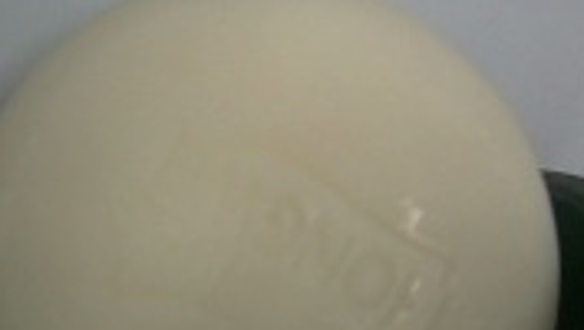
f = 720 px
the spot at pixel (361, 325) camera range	3.0 inches.
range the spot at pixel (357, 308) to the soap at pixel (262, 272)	0.4 inches.
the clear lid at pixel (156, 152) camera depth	Can't see any clear lid.
